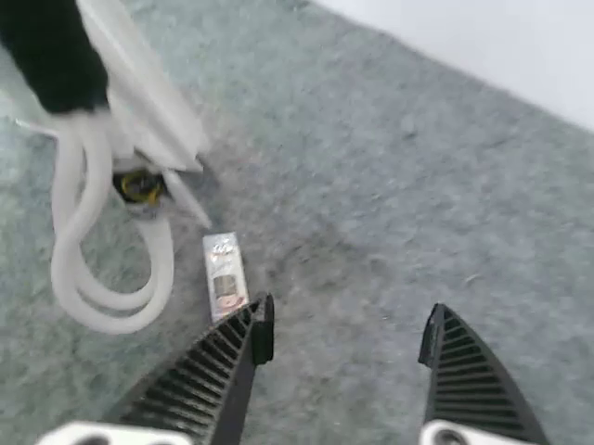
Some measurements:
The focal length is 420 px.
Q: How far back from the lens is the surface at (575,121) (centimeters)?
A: 34.1
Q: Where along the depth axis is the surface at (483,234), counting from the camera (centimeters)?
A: 26.0
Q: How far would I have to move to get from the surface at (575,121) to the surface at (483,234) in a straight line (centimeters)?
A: 16.3
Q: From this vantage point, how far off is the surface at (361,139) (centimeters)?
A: 30.1
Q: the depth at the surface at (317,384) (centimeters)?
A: 19.3
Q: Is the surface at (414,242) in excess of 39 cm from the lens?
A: No.
